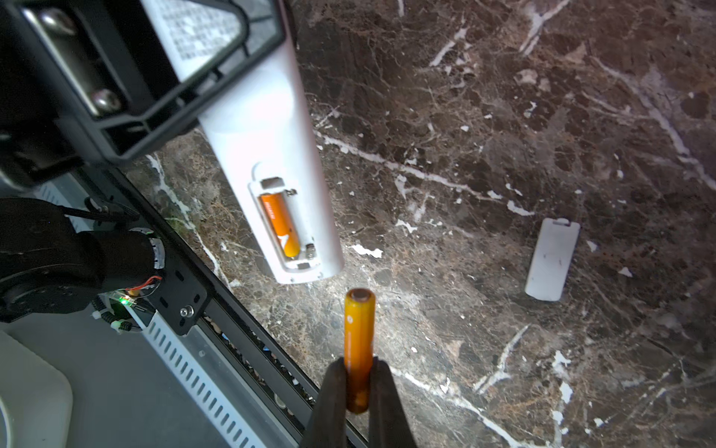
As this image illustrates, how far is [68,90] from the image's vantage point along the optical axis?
8.2 centimetres

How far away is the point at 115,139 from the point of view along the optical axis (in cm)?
9.4

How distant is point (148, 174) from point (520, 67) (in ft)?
1.396

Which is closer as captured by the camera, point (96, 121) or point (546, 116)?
point (96, 121)

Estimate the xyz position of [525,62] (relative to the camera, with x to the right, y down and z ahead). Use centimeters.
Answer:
(14.2, -13.2, 20.9)

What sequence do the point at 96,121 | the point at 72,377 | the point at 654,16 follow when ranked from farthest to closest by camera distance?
the point at 72,377
the point at 654,16
the point at 96,121

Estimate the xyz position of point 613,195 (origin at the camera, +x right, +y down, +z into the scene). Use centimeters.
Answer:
(20.0, -2.7, 19.4)

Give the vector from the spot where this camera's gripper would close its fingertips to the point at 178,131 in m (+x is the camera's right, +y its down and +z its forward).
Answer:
(-0.072, -0.089, 0.010)

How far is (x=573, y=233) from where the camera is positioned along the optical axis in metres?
0.192

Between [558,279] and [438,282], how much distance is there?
91mm

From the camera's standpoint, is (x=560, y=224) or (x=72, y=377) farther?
(x=72, y=377)

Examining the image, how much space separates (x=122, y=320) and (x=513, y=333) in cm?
45.9

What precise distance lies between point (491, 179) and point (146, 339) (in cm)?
43.8

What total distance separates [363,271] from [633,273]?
8.37 inches

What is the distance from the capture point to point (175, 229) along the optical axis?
313 millimetres

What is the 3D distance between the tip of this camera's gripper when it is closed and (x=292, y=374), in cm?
20.9

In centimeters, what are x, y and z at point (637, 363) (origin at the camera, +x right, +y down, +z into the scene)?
(21.5, 9.3, 19.0)

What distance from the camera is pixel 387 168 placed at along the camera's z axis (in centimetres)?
24.0

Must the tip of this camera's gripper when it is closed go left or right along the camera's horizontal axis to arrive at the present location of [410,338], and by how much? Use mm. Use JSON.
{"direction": "right", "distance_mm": 53}

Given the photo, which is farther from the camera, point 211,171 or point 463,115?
point 211,171

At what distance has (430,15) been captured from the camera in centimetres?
22.9

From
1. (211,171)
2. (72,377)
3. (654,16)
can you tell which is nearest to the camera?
(654,16)

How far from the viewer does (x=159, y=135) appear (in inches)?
3.82

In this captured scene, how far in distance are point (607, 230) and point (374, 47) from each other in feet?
0.812

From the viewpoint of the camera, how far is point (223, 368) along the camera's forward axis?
0.291 meters

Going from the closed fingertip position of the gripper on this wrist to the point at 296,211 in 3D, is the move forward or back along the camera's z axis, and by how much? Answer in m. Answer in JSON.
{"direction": "forward", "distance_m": 0.049}

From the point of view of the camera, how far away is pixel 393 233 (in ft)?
0.785
